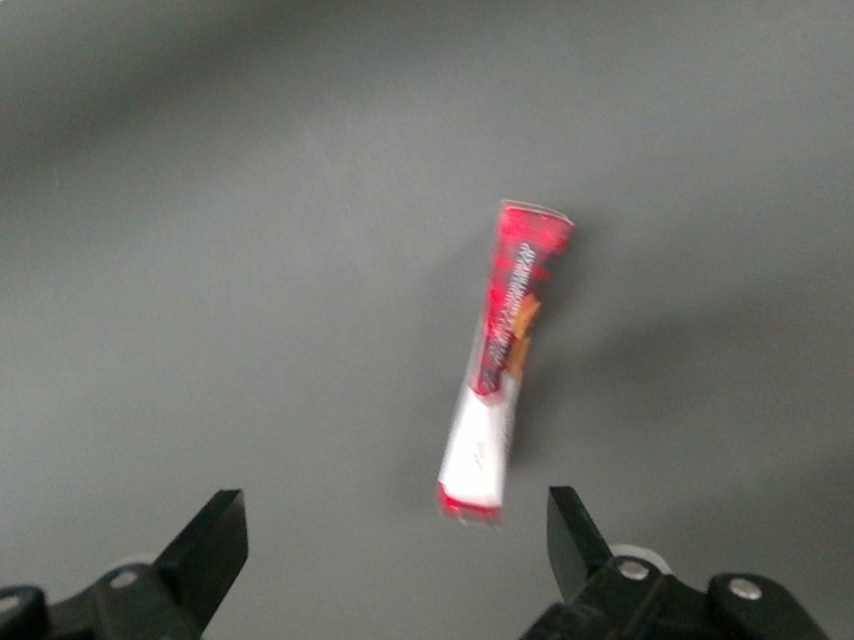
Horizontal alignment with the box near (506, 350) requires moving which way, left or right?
right
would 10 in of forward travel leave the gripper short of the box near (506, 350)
no
